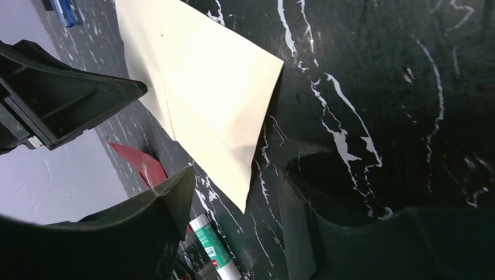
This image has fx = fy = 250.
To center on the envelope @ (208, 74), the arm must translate left.
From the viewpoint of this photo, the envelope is 0.17 m away.
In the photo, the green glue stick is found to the left of the gripper.
